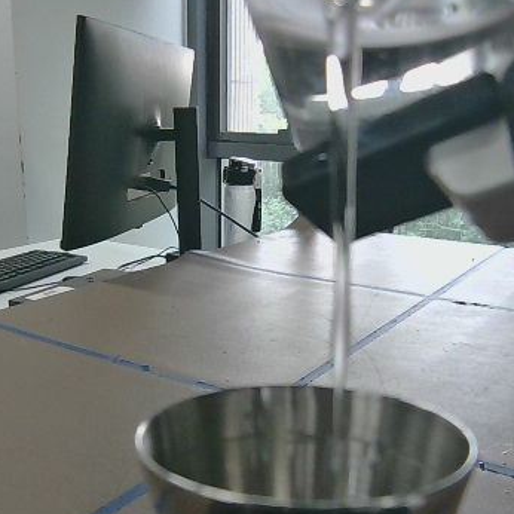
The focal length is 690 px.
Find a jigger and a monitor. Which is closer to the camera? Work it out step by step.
Jigger: at (306, 508), depth ~ 17.1 cm
Monitor: at (131, 86), depth ~ 106.9 cm
Depths: 17.1 < 106.9
Answer: jigger
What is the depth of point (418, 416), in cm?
22.2
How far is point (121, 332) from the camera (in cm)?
75.0
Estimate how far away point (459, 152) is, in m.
0.177
